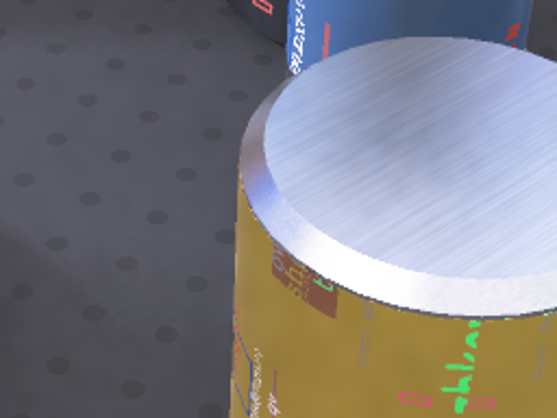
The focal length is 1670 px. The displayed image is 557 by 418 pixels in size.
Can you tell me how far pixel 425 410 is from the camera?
0.900 feet

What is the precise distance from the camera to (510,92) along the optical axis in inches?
11.73

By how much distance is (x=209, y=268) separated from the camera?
0.42m

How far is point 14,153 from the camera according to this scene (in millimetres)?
453

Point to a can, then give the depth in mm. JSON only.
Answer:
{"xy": [429, 349], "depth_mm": 265}

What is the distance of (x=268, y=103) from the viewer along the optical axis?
0.29 metres

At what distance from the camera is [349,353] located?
27.2 centimetres

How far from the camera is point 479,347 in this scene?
0.26m
